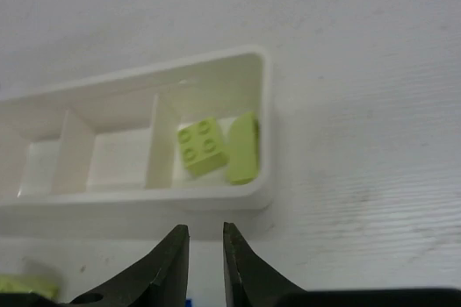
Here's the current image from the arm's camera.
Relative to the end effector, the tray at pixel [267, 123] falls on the right.
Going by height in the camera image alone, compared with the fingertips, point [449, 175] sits higher.
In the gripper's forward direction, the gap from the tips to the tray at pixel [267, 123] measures 3 inches.
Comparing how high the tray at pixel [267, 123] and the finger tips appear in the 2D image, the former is higher.
